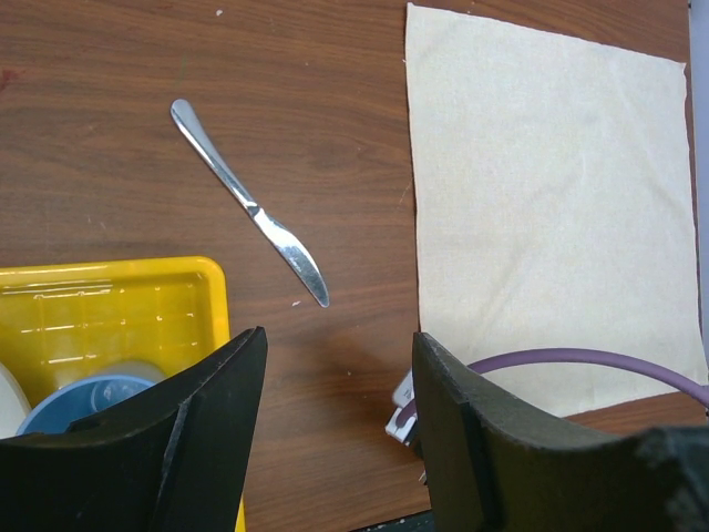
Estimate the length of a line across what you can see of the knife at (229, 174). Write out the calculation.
Actual span ≈ 22.0 cm
Edges: (172, 102), (328, 296)
Span in the image = √((328 - 172)² + (296 - 102)²) = 249 px
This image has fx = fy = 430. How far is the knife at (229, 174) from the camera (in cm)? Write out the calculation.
Distance = focal length × actual span / span in the image = 430 × 22.0 / 249 = 38.0 cm
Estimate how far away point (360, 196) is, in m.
0.438
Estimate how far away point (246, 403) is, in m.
0.124
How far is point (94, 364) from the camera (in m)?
0.339
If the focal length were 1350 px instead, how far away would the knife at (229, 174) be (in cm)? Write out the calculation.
Distance = focal length × actual span / span in the image = 1350 × 22.0 / 249 = 119.3 cm
